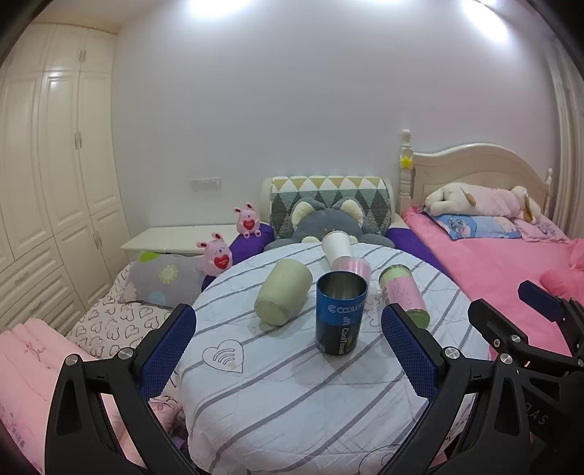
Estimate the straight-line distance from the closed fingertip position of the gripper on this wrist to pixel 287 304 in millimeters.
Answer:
218

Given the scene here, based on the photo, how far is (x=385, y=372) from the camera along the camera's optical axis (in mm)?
245

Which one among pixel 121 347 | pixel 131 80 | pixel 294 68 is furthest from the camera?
pixel 131 80

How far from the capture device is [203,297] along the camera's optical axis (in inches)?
16.80

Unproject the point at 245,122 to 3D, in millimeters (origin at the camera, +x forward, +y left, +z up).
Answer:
(1221, 258, 719)

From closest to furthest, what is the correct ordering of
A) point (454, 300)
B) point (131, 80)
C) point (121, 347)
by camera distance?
point (454, 300)
point (121, 347)
point (131, 80)

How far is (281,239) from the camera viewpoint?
1115 mm

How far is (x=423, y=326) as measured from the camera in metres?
0.271

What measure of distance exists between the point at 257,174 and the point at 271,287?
1.131m

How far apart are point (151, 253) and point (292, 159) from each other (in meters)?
1.045

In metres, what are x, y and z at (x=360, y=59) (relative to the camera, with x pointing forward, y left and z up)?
(0.940, -0.426, 1.051)

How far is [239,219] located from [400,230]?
2.633 feet

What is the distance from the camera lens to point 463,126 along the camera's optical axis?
38.94 inches

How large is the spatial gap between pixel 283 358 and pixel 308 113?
125.0 cm

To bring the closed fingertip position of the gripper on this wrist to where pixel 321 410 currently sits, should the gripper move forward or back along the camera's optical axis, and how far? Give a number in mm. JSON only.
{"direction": "forward", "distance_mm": 78}

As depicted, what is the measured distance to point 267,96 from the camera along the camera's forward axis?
113.4 cm

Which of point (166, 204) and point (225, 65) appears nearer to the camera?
point (225, 65)

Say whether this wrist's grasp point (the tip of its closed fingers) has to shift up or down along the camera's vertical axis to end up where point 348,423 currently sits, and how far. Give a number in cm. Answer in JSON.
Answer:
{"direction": "down", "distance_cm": 17.3}

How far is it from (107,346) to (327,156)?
1.561 metres

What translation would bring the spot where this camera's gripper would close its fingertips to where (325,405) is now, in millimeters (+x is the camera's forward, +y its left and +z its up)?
(84, -46, -162)

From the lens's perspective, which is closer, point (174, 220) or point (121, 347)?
point (121, 347)

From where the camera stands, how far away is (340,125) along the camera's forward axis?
115.3 centimetres

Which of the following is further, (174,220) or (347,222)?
(174,220)

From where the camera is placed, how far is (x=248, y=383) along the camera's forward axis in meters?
0.250

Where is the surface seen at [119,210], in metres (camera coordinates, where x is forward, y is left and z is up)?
(1.578, 1.494, 0.268)

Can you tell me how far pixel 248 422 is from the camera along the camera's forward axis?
0.638ft

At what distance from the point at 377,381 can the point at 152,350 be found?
0.907ft
